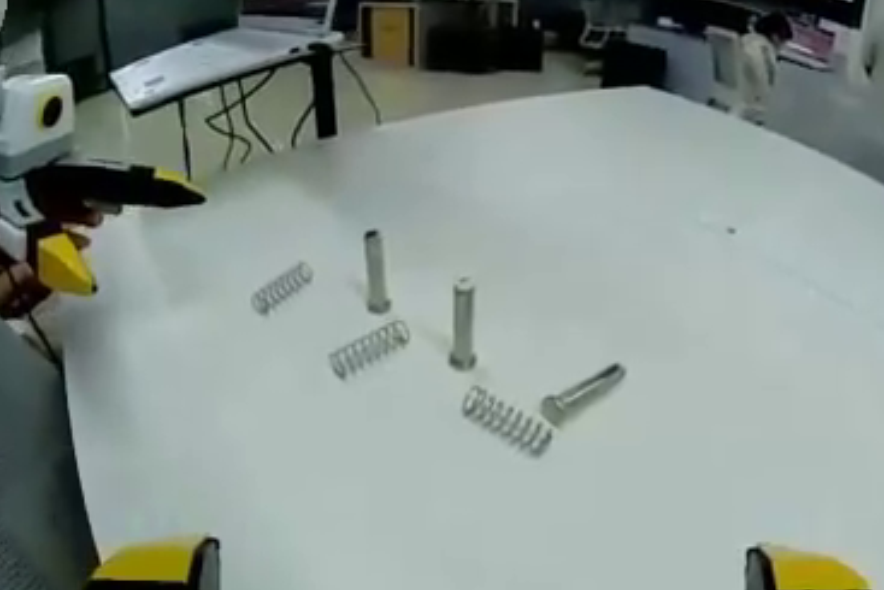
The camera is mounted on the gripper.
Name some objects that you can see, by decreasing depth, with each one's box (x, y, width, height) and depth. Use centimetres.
1. wooden cabinet: [359, 2, 60, 65]; 463.4 cm
2. metal spring: [251, 262, 62, 53]; 38.1 cm
3. metal bolt: [364, 229, 26, 86]; 34.9 cm
4. metal spring: [328, 320, 81, 60]; 33.1 cm
5. metal bolt: [450, 279, 27, 92]; 30.8 cm
6. metal bolt: [542, 364, 84, 62]; 27.9 cm
7. metal spring: [462, 385, 92, 73]; 27.4 cm

